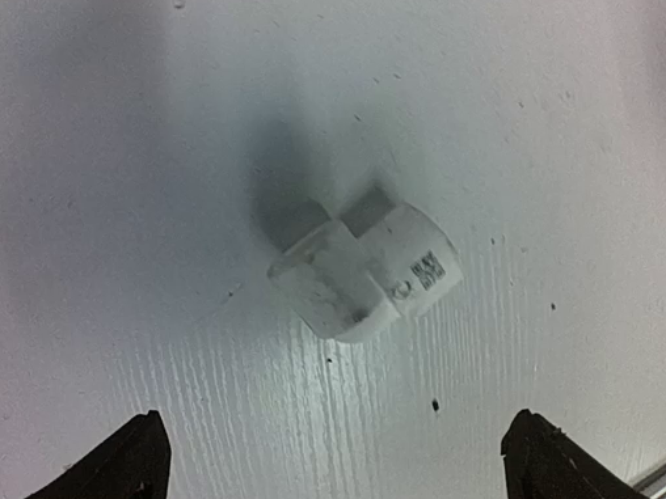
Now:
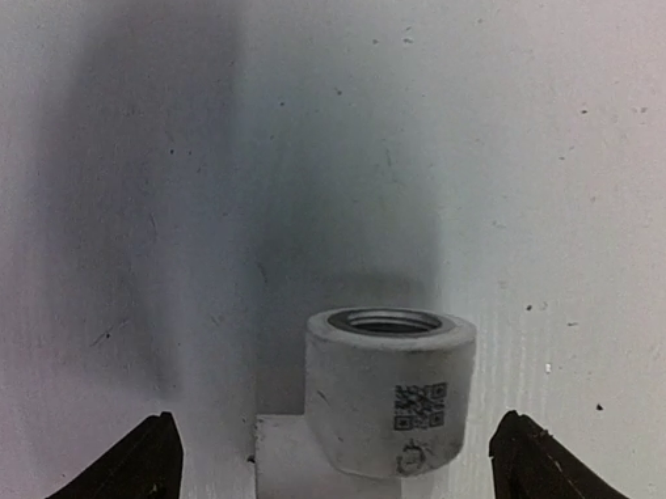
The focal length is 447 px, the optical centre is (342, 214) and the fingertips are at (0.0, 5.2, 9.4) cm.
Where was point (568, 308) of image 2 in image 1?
[520, 239]
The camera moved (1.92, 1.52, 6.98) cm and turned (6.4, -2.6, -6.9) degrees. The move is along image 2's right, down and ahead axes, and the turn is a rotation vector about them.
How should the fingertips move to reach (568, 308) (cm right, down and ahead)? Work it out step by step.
Same point in image 1: (520, 239)
Lens distortion: too large to triangulate
Estimated depth ≈ 13.4 cm
Right of the camera ≈ 7.5 cm
Down from the camera ≈ 3.1 cm
From the fingertips = (right, down, depth) - fingertips = (7.5, 3.1, 13.4) - (0.0, 5.2, 9.4) = (7.5, -2.1, 4.0) cm
Is that point where the fingertips would close? no
